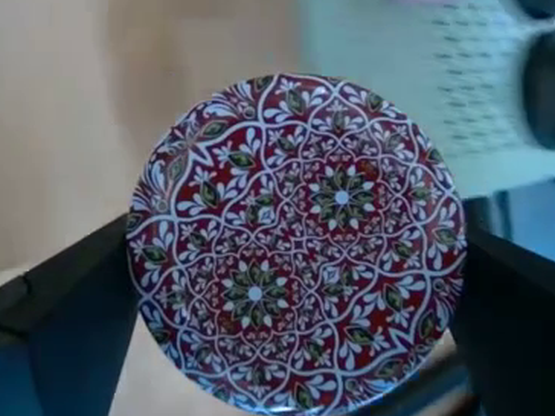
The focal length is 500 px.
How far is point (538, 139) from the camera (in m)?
0.277
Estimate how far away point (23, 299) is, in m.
0.067
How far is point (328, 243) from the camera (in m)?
0.089
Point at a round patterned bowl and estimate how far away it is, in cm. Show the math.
Position in the image: (298, 218)
Endpoints: (128, 245), (464, 245)
Span in the image = 464 − 128 = 336 px
Real span ≈ 5.9 cm
Depth = focal length × real span / span in the image = 500 × 5.9 / 336 = 8.8 cm
